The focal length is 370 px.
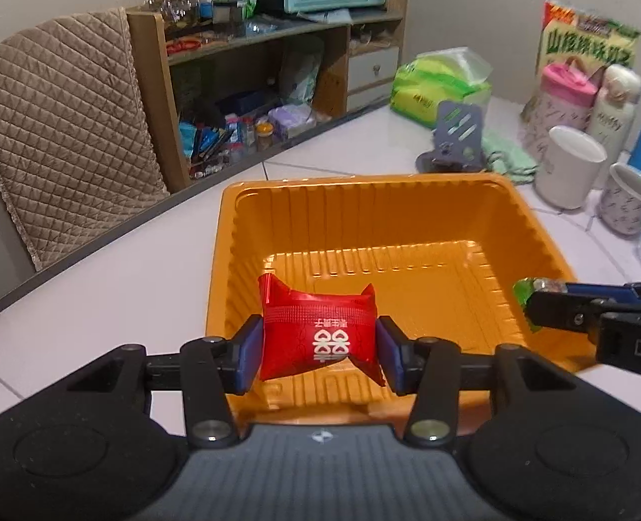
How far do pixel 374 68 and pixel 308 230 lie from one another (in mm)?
1041

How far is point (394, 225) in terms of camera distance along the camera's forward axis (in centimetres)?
35.1

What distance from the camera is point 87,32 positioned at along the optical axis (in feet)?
2.022

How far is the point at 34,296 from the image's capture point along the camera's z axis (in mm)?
304

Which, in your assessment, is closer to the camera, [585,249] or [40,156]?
[585,249]

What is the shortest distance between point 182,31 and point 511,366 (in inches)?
40.98

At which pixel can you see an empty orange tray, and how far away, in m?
(526, 216), 0.300 m

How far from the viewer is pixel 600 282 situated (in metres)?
0.331

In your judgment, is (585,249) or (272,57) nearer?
(585,249)

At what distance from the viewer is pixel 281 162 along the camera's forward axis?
0.471 m

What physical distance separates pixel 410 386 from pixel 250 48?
135.6cm

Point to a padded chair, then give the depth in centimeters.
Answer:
[55, 126], 67.8 centimeters

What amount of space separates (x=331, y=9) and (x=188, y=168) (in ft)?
2.194

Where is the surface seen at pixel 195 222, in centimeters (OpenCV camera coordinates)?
(-13.5, -4.0, 38.7)

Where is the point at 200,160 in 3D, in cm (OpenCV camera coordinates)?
(-31.7, -26.0, 92.3)

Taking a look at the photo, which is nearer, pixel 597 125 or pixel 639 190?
pixel 639 190

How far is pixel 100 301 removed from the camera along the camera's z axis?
309 mm

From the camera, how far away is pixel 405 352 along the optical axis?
0.351 ft

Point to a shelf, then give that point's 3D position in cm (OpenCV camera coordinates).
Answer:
[270, 81], at (-18.2, -64.3, 123.4)

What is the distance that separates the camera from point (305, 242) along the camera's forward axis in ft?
1.153

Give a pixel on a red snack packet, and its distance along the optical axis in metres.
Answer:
(318, 334), 0.143 metres
